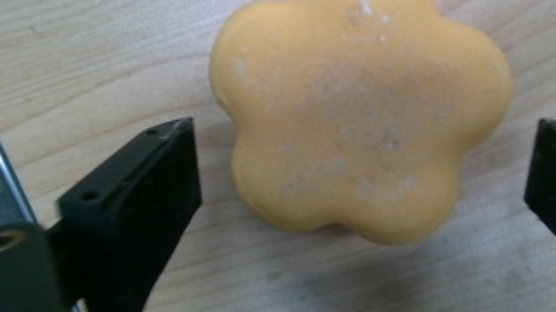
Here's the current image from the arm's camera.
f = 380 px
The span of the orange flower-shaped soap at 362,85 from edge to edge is 2.3 in.
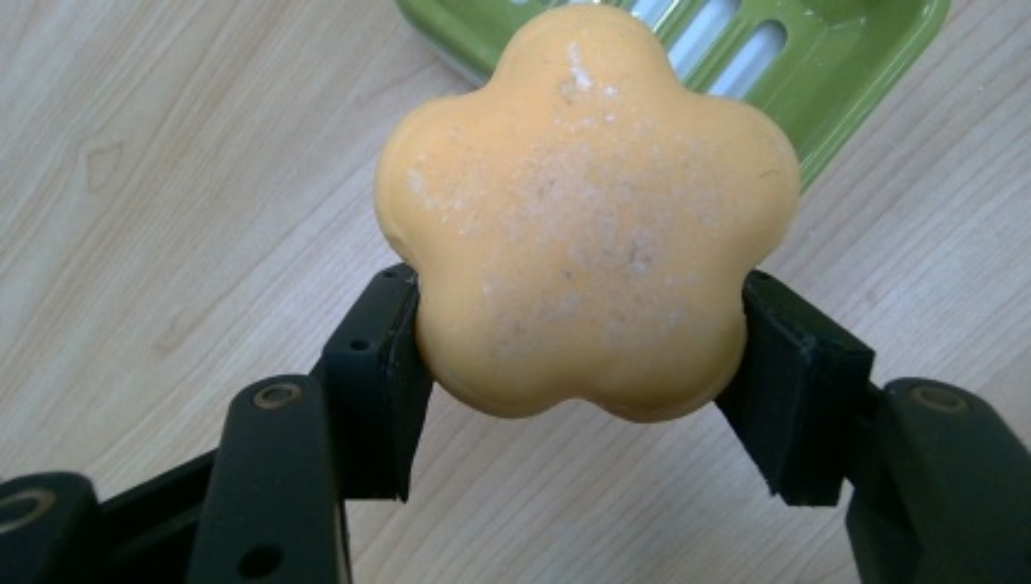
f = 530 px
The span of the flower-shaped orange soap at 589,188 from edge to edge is 2.4 in.
